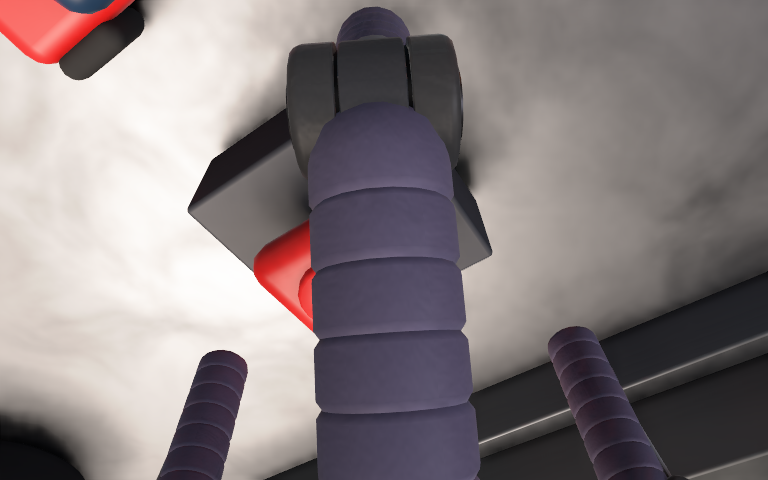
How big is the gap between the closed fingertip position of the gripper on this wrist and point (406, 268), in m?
0.092

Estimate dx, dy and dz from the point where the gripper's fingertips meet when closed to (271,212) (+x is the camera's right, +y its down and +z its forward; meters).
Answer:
(-0.041, -0.018, 0.045)

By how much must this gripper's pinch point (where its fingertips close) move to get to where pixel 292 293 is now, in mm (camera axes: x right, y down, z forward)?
(-30, 8, 28)

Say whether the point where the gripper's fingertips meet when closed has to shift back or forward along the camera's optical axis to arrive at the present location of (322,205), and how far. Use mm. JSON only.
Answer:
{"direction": "back", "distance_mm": 88}

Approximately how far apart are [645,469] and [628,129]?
145 mm

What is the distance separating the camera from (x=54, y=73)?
0.190m

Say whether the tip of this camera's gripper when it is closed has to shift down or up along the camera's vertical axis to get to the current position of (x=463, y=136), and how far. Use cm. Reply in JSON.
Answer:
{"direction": "up", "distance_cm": 5.1}

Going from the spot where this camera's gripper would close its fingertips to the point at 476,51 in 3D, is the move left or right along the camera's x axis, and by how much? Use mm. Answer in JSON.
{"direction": "right", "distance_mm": 32}

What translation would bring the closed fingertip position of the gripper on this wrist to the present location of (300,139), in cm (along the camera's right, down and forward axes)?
(-0.9, -1.8, -8.5)

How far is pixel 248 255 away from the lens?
18.9 cm

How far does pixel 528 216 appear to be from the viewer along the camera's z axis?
235 millimetres

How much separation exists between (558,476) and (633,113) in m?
0.183

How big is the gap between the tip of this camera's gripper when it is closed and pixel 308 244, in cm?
3.1

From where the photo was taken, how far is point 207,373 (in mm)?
138

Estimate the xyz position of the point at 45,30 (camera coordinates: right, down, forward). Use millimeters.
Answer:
(-102, -63, 154)

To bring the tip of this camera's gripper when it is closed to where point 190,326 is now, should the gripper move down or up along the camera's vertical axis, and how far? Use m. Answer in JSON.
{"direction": "down", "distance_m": 0.037}

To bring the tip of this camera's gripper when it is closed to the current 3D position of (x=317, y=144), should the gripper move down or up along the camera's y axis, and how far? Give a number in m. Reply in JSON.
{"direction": "up", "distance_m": 0.017}

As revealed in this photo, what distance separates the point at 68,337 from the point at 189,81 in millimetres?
166

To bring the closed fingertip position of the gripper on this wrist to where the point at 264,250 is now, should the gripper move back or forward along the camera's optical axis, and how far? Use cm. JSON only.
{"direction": "forward", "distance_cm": 2.6}

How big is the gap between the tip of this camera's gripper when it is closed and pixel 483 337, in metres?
0.165
